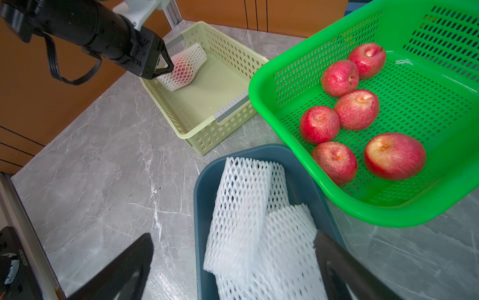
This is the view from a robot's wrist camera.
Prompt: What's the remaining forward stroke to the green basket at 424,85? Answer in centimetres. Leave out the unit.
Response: 26.4

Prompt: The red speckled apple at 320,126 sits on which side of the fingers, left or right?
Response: right

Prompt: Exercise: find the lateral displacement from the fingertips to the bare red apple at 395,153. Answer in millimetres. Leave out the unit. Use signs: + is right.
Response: 203

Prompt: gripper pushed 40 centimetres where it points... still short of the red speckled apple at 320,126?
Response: no

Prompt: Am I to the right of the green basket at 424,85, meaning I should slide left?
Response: no

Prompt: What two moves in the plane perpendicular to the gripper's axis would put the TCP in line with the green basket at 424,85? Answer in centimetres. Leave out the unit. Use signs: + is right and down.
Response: (35.0, -4.3)

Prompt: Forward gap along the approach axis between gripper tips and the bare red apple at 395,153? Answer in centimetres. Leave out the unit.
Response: 12.6

